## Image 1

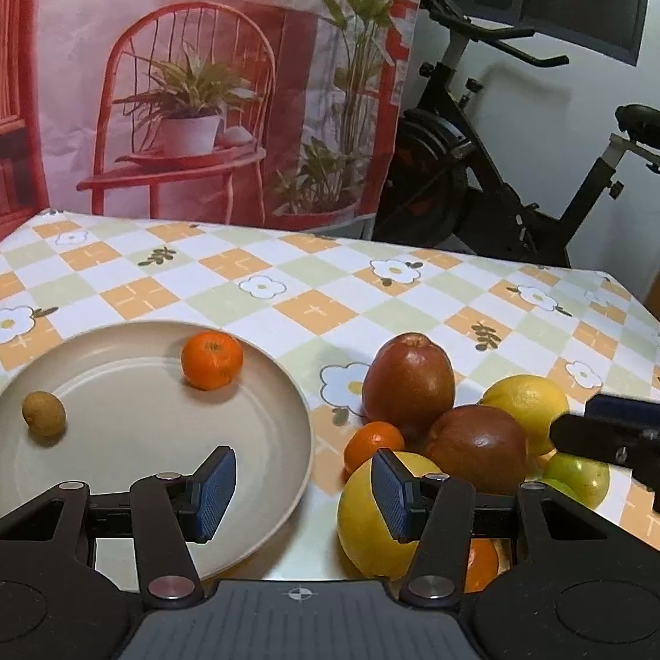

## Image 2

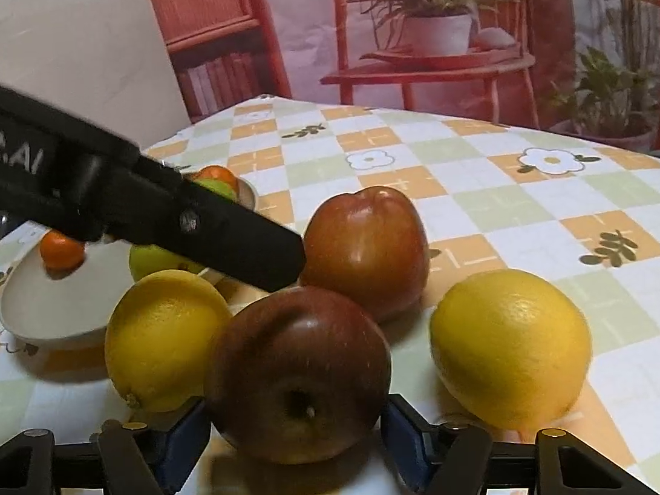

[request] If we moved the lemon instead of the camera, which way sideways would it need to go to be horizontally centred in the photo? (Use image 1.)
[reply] Left
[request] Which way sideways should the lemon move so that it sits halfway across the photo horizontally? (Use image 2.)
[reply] Right
